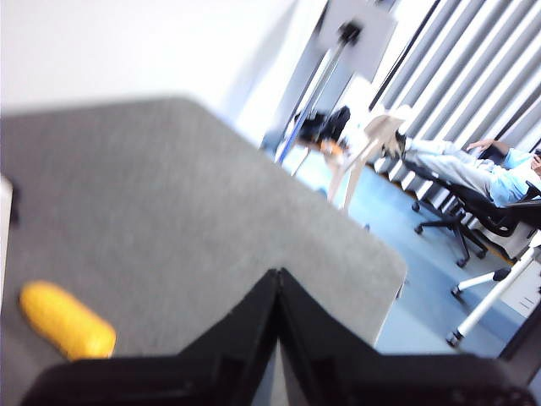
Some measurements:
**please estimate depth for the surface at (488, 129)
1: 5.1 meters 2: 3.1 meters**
2

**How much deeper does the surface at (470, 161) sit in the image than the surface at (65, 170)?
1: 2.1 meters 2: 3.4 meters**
1

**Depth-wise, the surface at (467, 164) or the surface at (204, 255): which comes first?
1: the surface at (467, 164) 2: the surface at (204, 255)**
2

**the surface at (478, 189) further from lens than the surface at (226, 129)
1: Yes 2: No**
1

